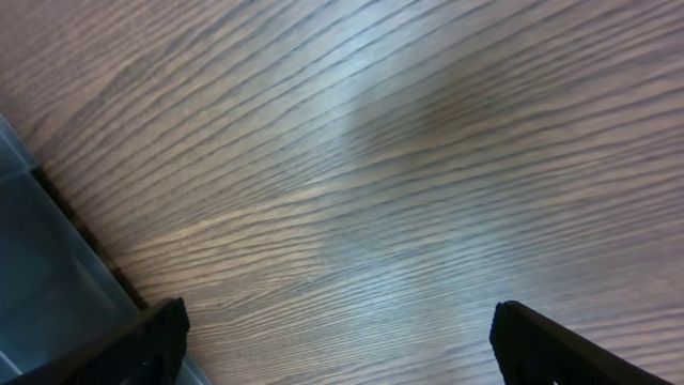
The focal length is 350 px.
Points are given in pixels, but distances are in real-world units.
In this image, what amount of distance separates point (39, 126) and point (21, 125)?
1.5 cm

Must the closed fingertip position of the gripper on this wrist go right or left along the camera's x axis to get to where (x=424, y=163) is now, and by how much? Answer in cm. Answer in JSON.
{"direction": "right", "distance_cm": 5.5}

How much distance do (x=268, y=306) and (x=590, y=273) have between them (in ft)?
0.781

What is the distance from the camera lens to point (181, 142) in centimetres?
24.8

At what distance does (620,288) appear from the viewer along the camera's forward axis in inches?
9.05

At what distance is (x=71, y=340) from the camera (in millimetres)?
247

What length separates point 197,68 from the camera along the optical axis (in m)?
0.226

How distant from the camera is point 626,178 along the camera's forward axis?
205 millimetres

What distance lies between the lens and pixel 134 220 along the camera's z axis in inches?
11.08

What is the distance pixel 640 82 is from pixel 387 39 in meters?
0.139

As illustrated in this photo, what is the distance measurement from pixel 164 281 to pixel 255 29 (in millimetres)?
223

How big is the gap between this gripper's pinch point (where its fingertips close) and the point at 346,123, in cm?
14.9

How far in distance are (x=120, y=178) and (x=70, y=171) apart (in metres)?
0.045

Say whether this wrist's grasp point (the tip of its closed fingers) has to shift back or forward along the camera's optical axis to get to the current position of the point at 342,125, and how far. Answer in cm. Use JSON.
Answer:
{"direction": "forward", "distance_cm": 12.8}

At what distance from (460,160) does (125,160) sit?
242 mm

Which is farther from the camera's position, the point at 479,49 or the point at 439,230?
the point at 439,230

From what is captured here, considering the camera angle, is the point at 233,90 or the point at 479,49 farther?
the point at 233,90

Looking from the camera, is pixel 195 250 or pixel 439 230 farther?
pixel 195 250

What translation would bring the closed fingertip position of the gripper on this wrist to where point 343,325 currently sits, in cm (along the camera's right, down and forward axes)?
(0.4, 7.5, 18.8)

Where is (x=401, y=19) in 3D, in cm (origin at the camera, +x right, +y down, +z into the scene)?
(3.5, -9.7, 19.5)

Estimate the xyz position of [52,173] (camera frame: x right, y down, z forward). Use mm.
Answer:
(-231, -14, 278)

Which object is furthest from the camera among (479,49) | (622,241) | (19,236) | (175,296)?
(175,296)

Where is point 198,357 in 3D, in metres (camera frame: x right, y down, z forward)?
(-0.134, 0.159, 0.328)

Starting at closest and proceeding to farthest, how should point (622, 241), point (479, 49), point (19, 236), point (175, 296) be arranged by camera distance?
1. point (479, 49)
2. point (622, 241)
3. point (19, 236)
4. point (175, 296)

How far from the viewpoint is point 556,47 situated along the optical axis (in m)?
0.187

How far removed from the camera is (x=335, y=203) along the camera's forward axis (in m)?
0.244

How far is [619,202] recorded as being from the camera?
21.0 cm
